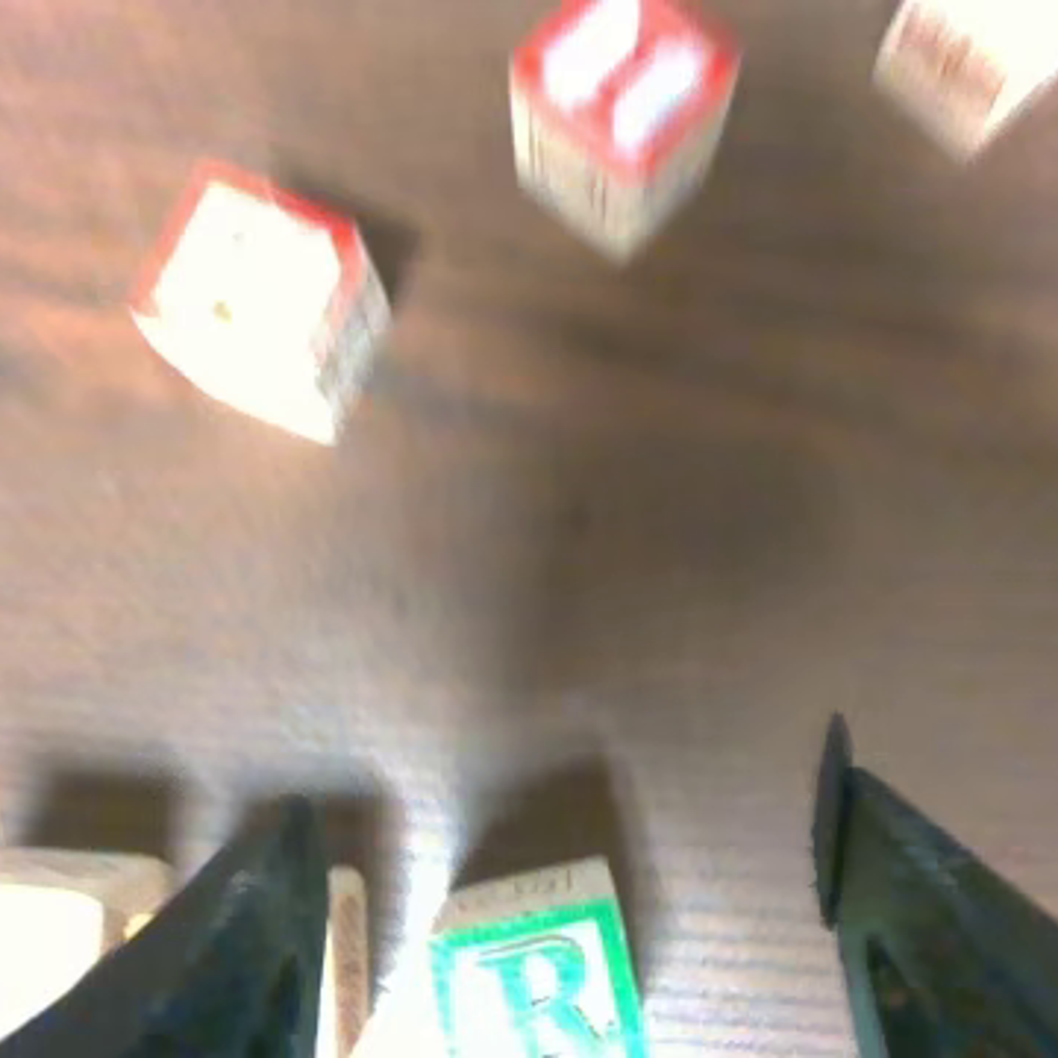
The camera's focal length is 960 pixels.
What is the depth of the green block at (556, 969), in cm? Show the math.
True size ≈ 2.9 cm
Endpoints: (439, 993), (629, 955)
Size in the image = √((629 - 439)² + (993 - 955)²) = 194 px
Distance from the camera = focal length · true size / size in the image = 960 · 2.9 / 194 = 14.4 cm
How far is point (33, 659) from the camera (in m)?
0.179
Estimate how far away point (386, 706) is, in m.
0.178
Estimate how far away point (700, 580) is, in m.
0.182
